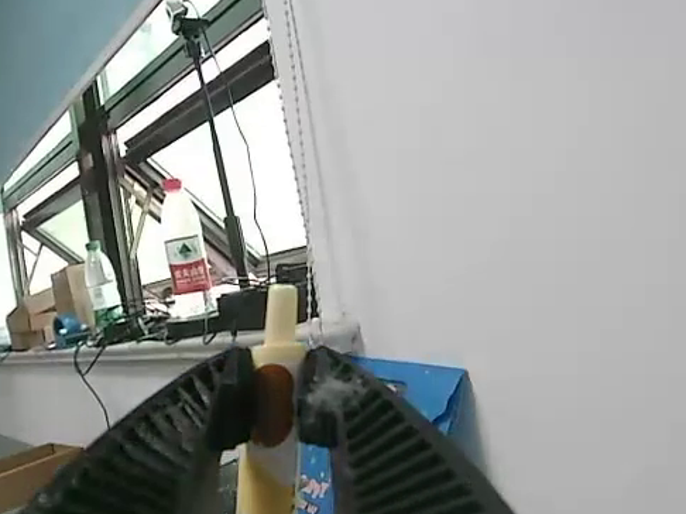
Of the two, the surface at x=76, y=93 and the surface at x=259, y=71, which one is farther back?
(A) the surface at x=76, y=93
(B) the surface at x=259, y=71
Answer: A
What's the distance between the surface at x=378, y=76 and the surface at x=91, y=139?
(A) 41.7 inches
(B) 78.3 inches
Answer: A
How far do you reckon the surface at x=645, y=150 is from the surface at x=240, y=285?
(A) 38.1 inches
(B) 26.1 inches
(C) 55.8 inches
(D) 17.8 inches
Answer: B
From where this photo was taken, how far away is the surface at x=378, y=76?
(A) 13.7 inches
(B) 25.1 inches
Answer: B
